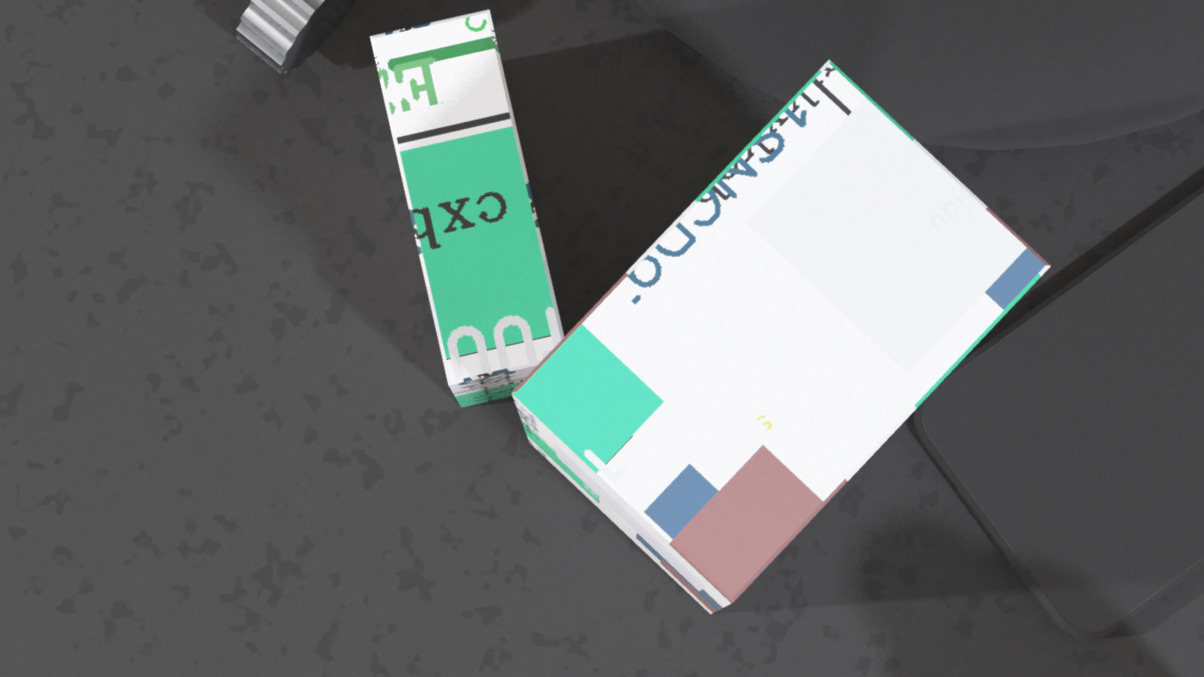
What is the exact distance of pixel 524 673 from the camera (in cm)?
87.1

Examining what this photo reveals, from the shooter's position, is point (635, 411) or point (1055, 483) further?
point (1055, 483)

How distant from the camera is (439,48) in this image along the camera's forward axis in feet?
2.67

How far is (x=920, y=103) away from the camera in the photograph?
86.7cm

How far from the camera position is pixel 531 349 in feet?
2.65

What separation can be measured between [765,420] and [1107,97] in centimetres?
19.4

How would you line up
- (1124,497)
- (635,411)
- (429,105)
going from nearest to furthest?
(635,411)
(429,105)
(1124,497)

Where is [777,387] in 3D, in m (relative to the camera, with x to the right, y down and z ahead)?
(0.036, 0.010, 0.714)

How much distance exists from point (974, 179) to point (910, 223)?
0.553 ft

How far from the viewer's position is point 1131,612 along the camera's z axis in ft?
2.83

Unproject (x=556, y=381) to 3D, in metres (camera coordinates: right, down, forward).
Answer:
(-0.009, 0.009, 0.714)

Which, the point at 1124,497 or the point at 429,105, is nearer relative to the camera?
the point at 429,105

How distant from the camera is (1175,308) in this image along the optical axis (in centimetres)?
87.0

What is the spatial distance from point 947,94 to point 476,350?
0.473 ft

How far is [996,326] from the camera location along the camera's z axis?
0.88m

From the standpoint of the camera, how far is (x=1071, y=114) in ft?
2.84

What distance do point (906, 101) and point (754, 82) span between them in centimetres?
3.8

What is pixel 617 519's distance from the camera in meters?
0.84

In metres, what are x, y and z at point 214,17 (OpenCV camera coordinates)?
(-0.098, -0.081, 0.886)

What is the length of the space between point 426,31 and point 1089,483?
0.659ft

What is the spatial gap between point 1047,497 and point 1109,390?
0.101ft

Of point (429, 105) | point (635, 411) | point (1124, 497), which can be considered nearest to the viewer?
point (635, 411)
